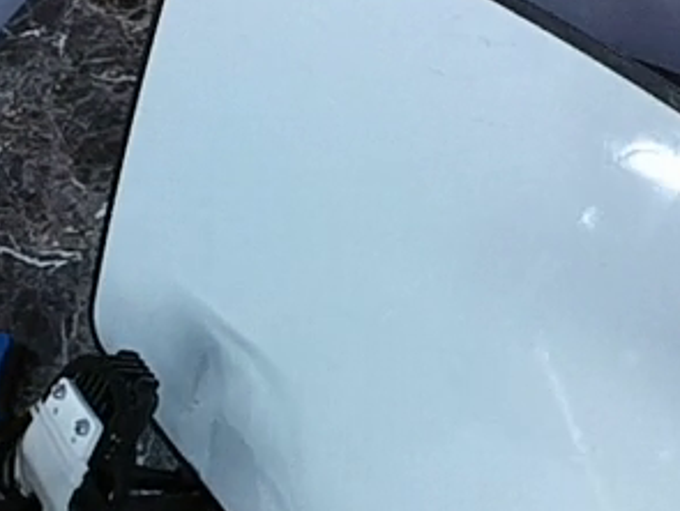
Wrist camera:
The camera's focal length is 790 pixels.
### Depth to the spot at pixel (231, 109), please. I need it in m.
About 0.362 metres

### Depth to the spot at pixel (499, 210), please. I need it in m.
About 0.270 metres

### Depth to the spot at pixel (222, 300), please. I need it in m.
About 0.389 metres

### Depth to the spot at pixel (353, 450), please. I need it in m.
About 0.335 metres

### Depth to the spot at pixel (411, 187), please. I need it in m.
About 0.295 metres

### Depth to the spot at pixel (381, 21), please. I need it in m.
About 0.294 metres

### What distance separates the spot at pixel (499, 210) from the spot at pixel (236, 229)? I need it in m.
About 0.146 metres

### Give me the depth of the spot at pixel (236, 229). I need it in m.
About 0.372 metres

